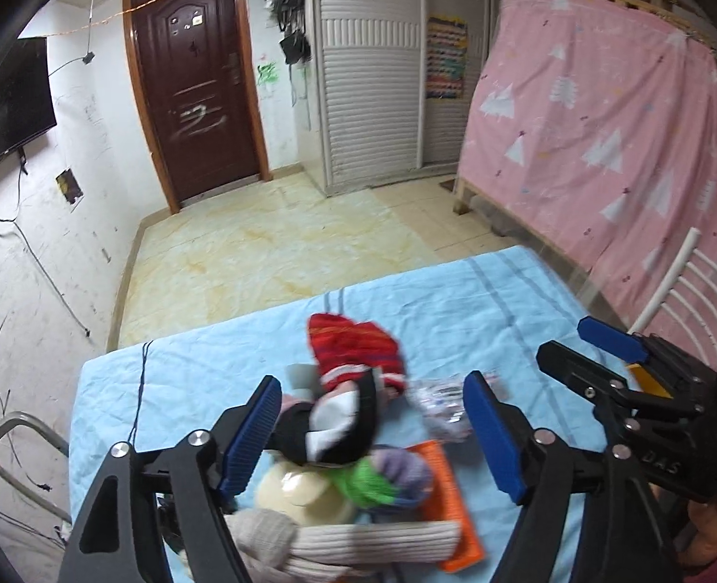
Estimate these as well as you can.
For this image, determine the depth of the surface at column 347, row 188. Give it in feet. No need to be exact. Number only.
7

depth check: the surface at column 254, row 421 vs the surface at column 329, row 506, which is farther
surface at column 329, row 506

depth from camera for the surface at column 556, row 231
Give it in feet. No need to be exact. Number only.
4

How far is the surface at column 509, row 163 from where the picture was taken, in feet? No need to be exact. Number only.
4

